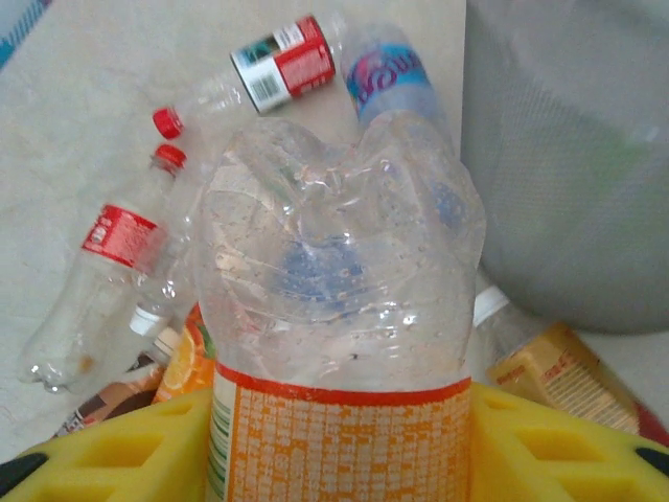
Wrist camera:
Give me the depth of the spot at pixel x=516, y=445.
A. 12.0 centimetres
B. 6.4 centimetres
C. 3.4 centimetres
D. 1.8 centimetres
B
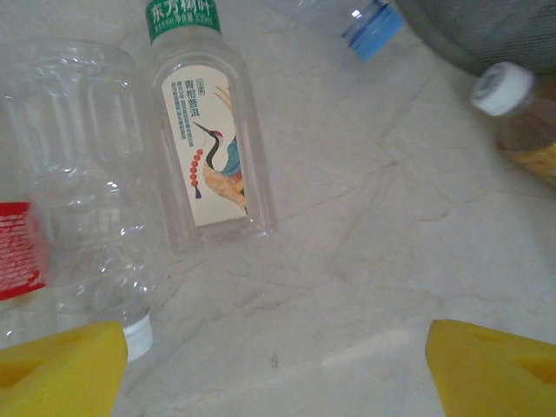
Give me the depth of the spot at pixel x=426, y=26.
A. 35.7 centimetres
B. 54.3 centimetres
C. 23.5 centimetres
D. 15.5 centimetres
C
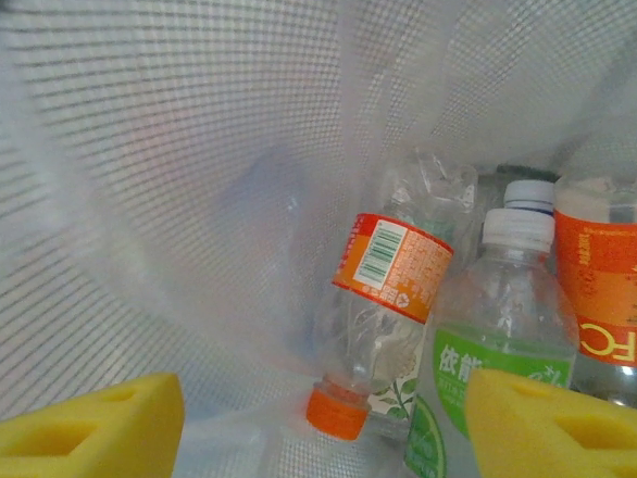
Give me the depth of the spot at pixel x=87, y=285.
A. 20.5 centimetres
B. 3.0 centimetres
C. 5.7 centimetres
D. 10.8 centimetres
D
